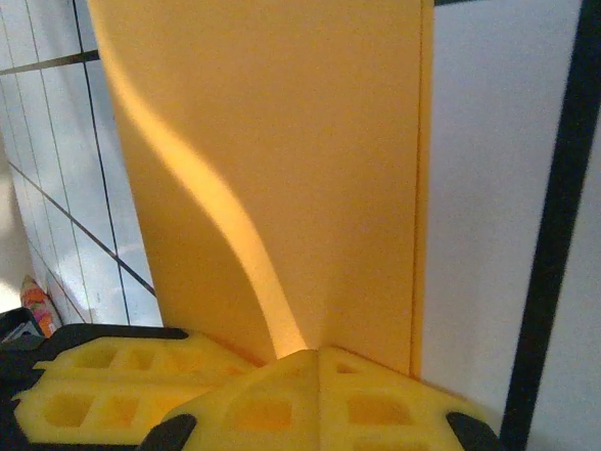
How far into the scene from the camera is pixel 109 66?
0.119 meters

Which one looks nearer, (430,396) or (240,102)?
(430,396)

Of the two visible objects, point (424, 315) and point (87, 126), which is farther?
point (87, 126)

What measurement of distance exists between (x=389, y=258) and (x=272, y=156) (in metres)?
0.033

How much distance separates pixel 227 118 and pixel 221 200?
0.86 inches

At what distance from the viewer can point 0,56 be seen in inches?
13.88

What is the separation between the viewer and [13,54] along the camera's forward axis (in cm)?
30.5

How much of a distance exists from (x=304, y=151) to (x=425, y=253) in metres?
0.030

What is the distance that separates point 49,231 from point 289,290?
366mm

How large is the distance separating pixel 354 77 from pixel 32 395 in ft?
0.346

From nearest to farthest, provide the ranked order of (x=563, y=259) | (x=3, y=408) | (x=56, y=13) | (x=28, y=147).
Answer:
(x=563, y=259)
(x=3, y=408)
(x=56, y=13)
(x=28, y=147)

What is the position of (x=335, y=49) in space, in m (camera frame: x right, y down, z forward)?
(0.006, -0.029, 0.067)

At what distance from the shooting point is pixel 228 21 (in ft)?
0.274

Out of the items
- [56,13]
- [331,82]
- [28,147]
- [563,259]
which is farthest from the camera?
[28,147]

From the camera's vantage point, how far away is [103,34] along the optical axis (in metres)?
0.117

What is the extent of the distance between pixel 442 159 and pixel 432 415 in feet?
0.128

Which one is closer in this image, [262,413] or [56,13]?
[262,413]

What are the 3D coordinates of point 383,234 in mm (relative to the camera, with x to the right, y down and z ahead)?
(15, 2, 70)

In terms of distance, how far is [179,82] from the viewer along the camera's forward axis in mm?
101

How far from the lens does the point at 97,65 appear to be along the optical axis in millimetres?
166

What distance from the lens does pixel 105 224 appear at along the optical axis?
21.4 centimetres

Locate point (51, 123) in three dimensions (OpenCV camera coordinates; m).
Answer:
(-0.159, -0.065, 0.259)

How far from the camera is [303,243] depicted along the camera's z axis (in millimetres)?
87
